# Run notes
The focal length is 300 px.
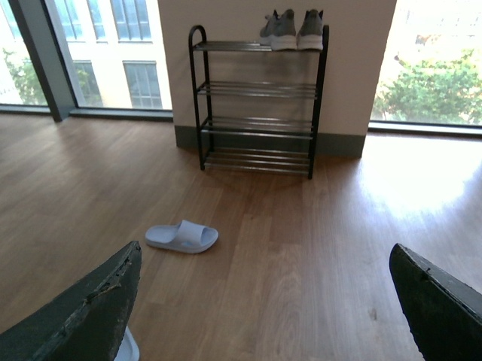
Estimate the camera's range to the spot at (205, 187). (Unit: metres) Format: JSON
{"value_m": 1.132}
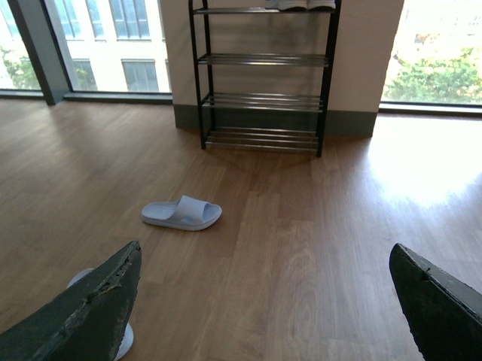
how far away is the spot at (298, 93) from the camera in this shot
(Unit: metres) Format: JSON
{"value_m": 1.270}
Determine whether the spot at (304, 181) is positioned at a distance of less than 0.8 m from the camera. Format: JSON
{"value": false}
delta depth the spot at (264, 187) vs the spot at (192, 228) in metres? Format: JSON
{"value_m": 0.199}
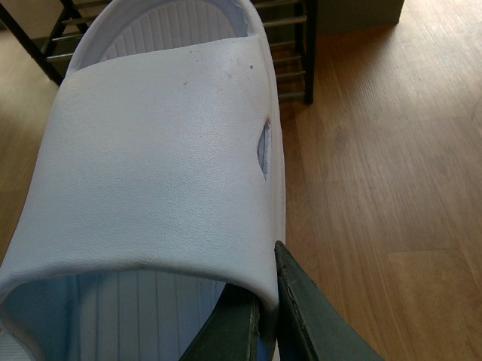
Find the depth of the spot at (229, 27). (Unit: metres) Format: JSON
{"value_m": 0.124}
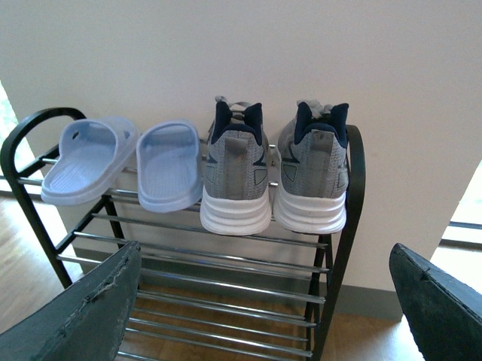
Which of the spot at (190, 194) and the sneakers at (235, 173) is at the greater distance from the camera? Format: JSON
{"value": "spot at (190, 194)"}
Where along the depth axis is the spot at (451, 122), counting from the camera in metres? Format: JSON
{"value_m": 0.511}
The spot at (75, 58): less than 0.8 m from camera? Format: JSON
{"value": true}
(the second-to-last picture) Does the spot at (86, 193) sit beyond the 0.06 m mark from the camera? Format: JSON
{"value": true}
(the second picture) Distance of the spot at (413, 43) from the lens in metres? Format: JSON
{"value_m": 1.430}
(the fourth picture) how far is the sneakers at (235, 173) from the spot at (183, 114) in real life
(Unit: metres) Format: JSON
{"value_m": 0.291}
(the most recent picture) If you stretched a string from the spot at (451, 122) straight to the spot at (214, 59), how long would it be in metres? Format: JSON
{"value_m": 0.422}
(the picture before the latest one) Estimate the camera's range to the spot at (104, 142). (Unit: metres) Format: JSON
{"value_m": 0.083}
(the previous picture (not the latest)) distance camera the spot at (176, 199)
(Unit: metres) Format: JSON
{"value_m": 0.071}
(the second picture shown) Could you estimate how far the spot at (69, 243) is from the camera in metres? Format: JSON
{"value_m": 0.829}
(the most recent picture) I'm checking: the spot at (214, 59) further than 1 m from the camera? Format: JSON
{"value": false}
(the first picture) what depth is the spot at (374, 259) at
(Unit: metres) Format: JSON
{"value_m": 0.838}
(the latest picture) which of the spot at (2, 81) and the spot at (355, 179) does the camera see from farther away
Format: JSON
{"value": "spot at (2, 81)"}
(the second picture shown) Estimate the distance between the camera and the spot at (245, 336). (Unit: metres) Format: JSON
{"value_m": 0.608}
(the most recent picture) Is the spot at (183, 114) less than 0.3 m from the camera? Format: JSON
{"value": false}
